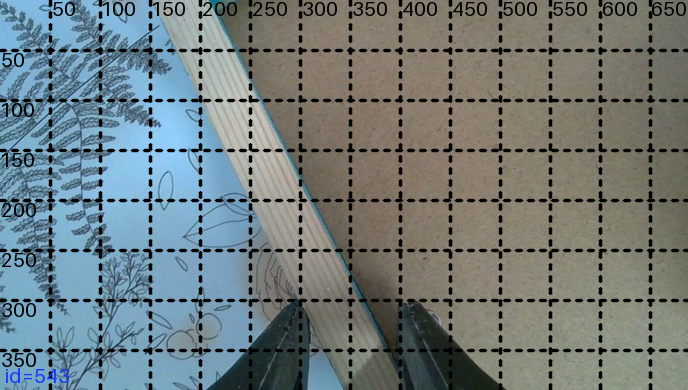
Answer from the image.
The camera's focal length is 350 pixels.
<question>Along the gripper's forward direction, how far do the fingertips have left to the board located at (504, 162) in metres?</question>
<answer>0.031 m</answer>
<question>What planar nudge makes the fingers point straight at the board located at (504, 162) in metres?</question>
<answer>0.047 m right, 0.035 m up</answer>
